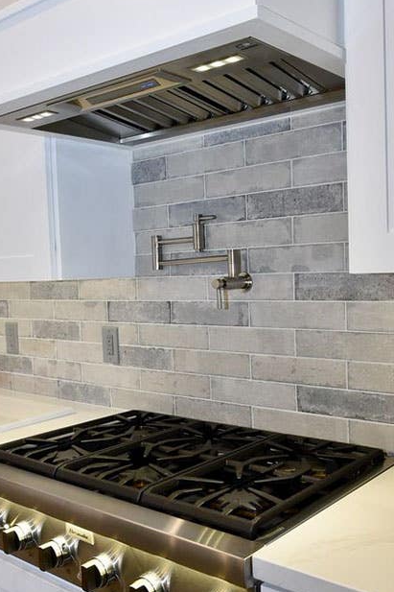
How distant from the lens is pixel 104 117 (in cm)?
201

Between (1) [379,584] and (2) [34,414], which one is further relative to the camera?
(2) [34,414]

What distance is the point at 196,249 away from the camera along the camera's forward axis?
2.15 m

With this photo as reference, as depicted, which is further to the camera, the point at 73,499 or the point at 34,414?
the point at 34,414

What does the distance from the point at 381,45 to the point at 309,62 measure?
174 mm

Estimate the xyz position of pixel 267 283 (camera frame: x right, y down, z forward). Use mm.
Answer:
(213, -37, 1992)

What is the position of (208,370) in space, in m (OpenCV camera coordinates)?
(0.04, 0.24, 2.16)

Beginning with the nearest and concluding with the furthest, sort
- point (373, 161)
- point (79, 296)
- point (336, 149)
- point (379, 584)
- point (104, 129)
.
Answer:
1. point (379, 584)
2. point (373, 161)
3. point (336, 149)
4. point (104, 129)
5. point (79, 296)

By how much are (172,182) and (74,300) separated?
67cm

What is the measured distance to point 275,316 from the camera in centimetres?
198

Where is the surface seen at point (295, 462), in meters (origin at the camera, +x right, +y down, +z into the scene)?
(0.25, 0.42, 1.68)

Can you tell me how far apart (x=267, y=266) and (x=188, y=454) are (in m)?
0.60

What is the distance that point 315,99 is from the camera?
177 cm

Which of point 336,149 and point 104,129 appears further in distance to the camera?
point 104,129

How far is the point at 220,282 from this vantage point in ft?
6.60

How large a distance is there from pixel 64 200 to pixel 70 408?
2.66 ft

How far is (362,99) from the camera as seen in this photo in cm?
136

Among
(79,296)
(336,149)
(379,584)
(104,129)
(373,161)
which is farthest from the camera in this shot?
(79,296)

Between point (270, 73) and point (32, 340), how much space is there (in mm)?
1647

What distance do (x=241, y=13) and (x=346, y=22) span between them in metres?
0.28

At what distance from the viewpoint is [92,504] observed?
151 cm

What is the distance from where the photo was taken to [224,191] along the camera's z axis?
2078mm

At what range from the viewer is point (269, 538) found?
1.28 m
